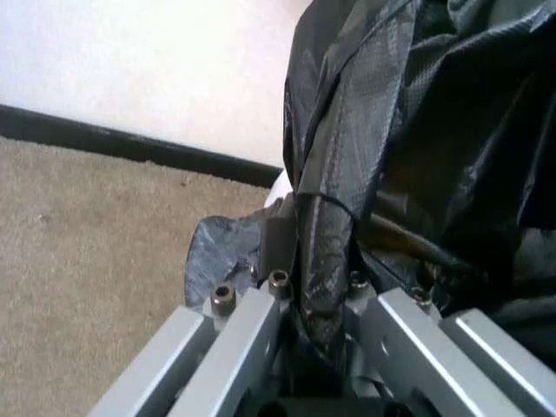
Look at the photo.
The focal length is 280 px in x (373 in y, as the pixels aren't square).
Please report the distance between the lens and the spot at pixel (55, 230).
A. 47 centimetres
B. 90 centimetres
A.
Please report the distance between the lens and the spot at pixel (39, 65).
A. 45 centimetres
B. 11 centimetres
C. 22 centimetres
A.
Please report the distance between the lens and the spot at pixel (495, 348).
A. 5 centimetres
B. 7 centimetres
B.
